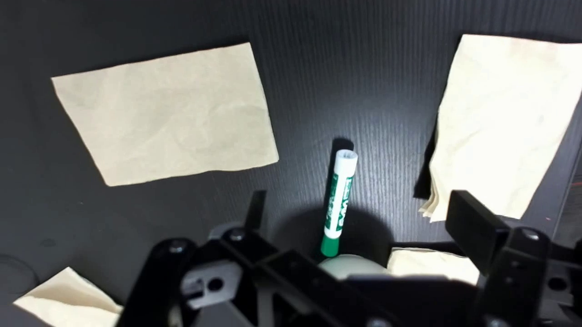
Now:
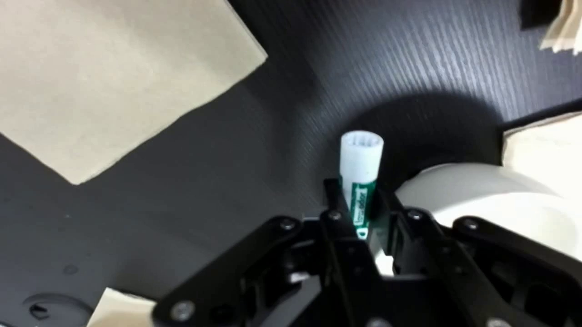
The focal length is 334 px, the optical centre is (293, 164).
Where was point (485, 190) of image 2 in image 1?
hidden
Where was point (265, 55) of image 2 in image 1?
[278, 158]
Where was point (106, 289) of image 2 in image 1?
[67, 267]
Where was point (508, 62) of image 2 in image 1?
[403, 210]
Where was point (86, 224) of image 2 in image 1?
[91, 213]
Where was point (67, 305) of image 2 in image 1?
[19, 272]
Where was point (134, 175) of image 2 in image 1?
[153, 194]
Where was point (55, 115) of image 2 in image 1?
[128, 141]
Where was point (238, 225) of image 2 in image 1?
hidden
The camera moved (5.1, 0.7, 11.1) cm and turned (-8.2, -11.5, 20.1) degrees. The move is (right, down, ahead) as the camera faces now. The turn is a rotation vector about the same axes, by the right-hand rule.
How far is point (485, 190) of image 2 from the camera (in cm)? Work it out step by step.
Same point in image 1: hidden, so can't triangulate
Depth ≈ 17.1 cm
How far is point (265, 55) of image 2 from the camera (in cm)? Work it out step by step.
Same point in image 1: (278, 158)
Lens distortion: small
Corrected for the turn = (278, 158) rotated by (8.2, 11.5, -20.1) degrees = (335, 104)
Parallax in x = 335 - 265 = 70 px
Pixels from centre = 335 - 293 = 42 px
Depth = (focal length · move right - pixels from centre · move ahead) / parallax = (334 · 5.1 - 42 · 11.1) / 70 = (1703.4 - 466.2) / 70 = 1237.2 / 70 = 17.7 cm
